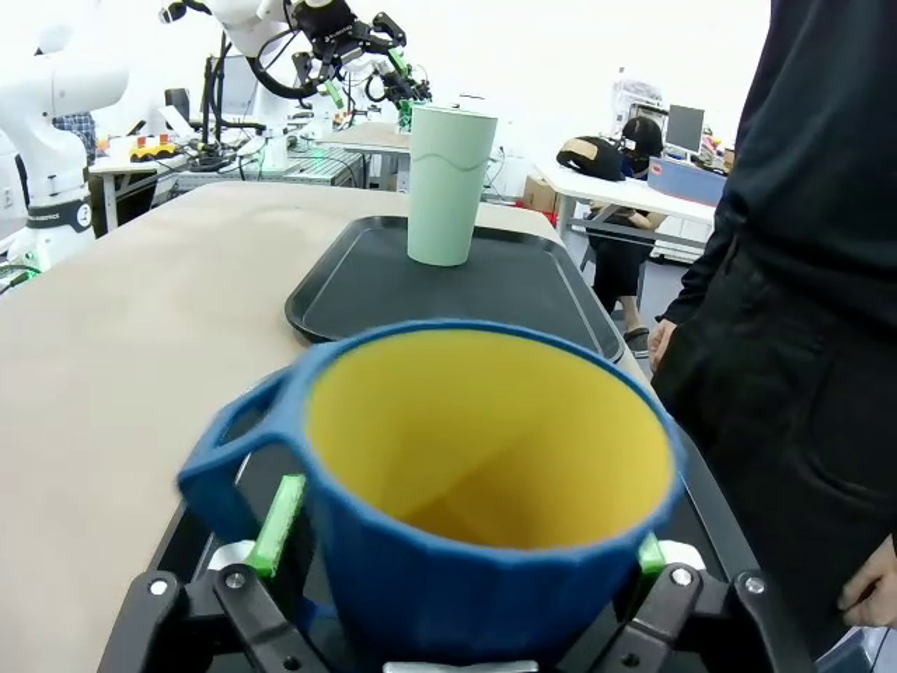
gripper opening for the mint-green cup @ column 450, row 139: 2.8 inches
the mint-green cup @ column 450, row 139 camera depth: 17.7 inches
